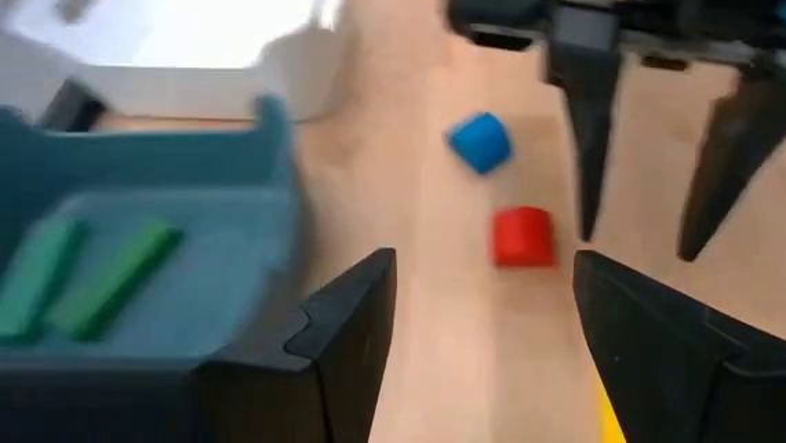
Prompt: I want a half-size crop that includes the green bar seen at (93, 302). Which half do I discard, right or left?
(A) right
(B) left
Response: (A)

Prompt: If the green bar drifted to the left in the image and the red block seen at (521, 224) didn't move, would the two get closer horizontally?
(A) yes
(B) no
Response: (B)

